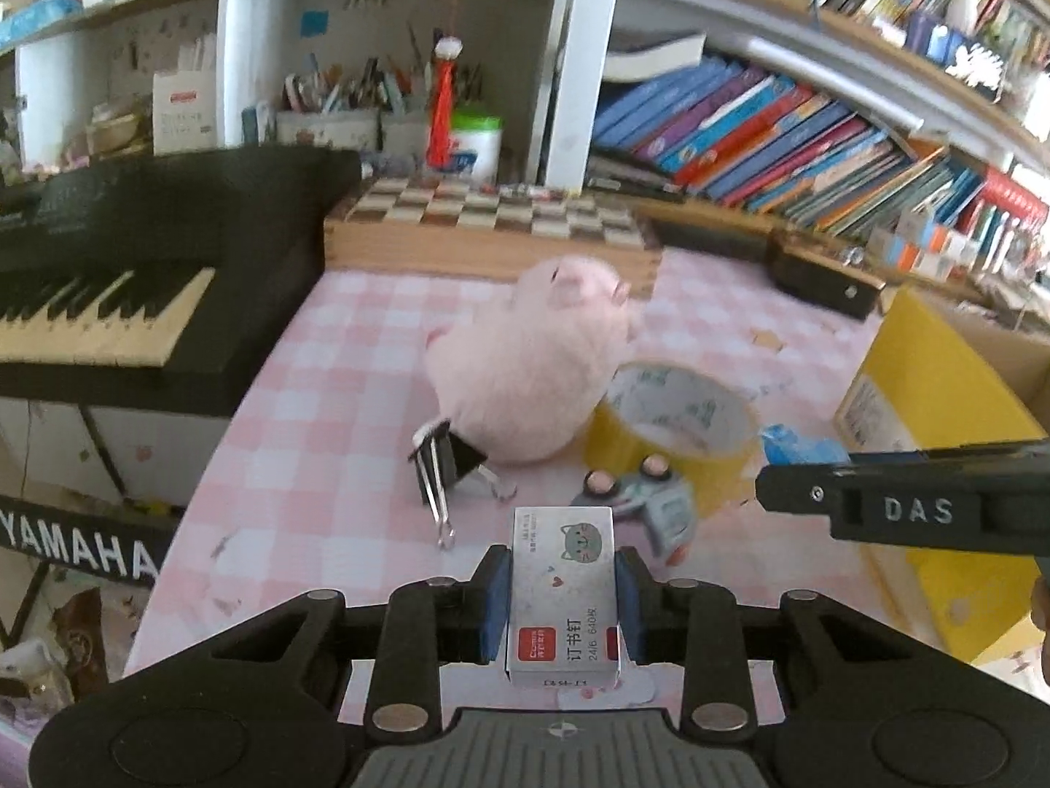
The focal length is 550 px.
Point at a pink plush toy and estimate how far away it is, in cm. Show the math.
Location: (520, 377)
Edges: (502, 300), (584, 424)
Span in the image = sqrt((584 - 502)^2 + (424 - 300)^2) = 149 px
Actual span: about 7.1 cm
Depth = focal length * actual span / span in the image = 550 * 7.1 / 149 = 26.2 cm
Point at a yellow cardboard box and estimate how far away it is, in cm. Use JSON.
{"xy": [941, 377], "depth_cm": 25.9}
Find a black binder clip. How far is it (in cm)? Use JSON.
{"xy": [443, 456], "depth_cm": 23.6}
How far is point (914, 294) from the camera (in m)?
0.288
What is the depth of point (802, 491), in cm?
16.2
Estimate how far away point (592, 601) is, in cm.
12.6
